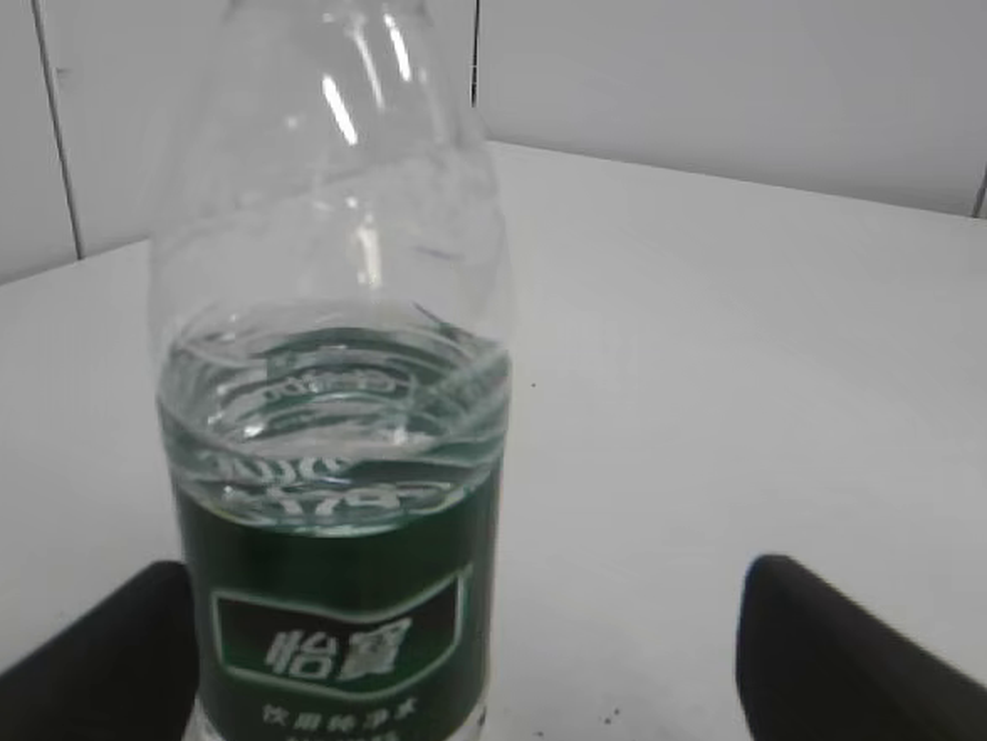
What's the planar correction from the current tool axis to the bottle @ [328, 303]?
6.4 cm left, 3.5 cm down
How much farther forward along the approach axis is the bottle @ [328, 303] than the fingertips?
~28.8 cm
